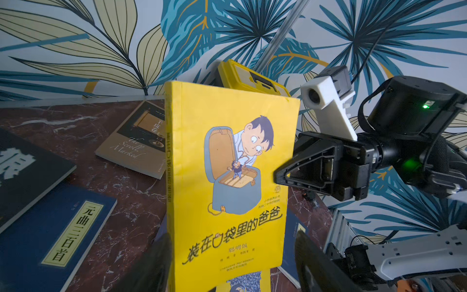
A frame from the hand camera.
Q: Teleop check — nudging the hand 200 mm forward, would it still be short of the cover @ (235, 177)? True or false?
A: False
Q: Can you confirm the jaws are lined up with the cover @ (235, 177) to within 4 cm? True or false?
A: True
